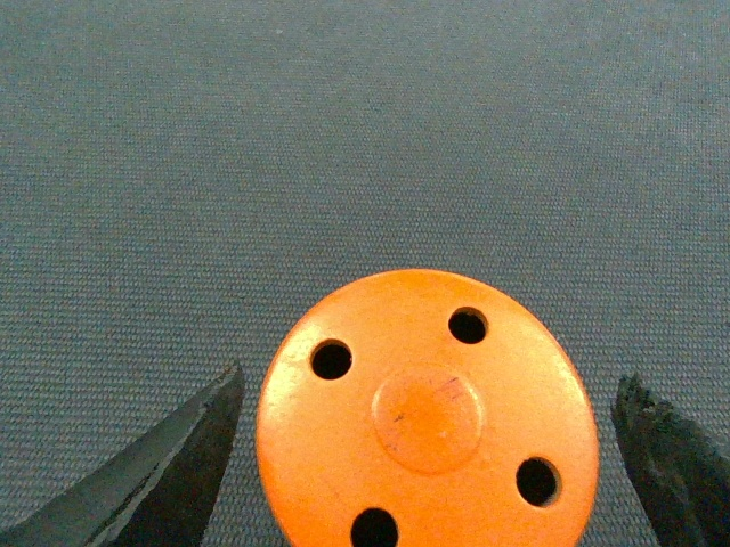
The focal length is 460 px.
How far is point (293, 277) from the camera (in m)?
0.158
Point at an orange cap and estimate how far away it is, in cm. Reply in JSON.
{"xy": [427, 416], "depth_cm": 7.2}
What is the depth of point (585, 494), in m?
0.073
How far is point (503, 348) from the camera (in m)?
0.076
